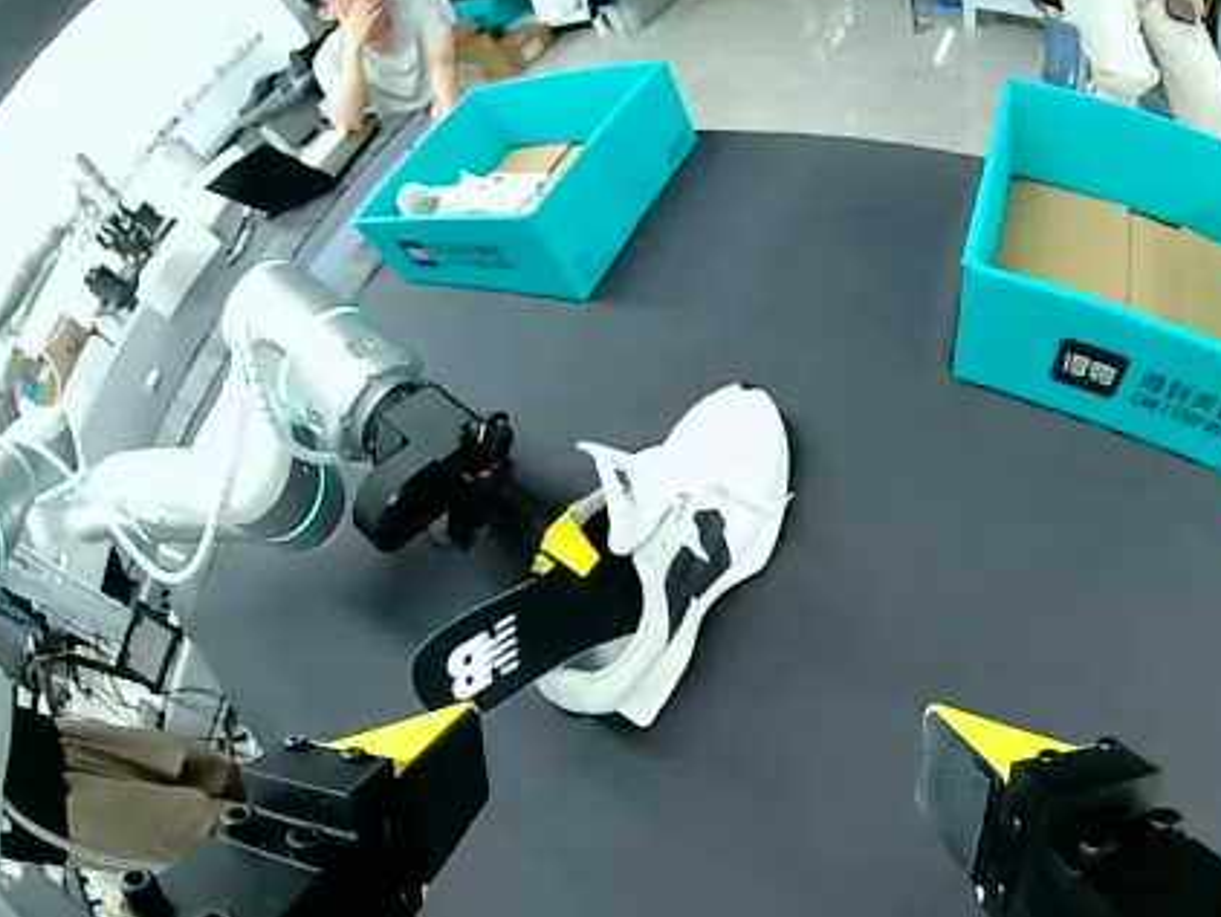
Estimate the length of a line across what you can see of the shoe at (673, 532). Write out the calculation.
Physical span ≈ 25.7 cm
Opposite edges: (640, 725), (696, 405)
Span in the image = √((696 − 640)² + (725 − 405)²) = 325 px
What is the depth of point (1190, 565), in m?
0.37
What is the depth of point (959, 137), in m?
1.69
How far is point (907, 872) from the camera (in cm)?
35.4
